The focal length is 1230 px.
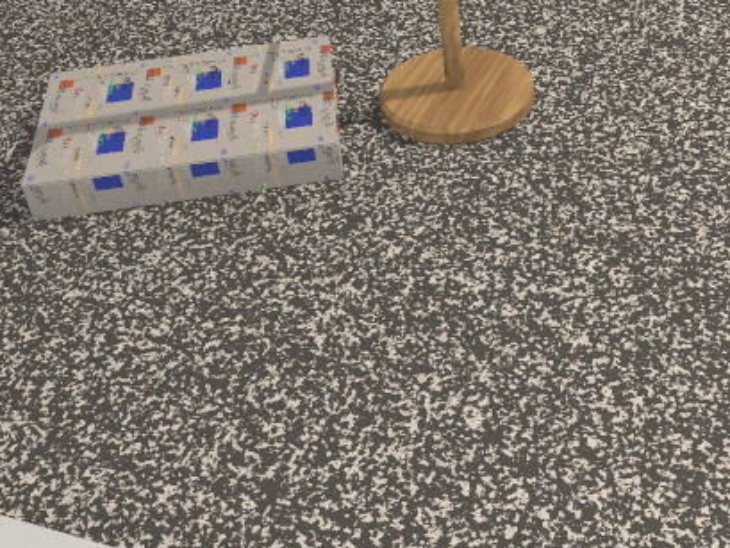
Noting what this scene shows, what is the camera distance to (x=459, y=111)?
800mm

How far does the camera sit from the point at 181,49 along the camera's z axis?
3.068 feet

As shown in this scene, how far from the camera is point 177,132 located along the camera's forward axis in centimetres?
79.8

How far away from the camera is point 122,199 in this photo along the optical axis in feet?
2.574

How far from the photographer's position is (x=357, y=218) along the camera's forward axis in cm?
75.1

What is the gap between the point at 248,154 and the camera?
769mm

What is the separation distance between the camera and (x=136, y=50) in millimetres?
941

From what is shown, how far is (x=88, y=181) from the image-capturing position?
30.47 inches

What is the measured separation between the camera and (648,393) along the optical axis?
615 mm
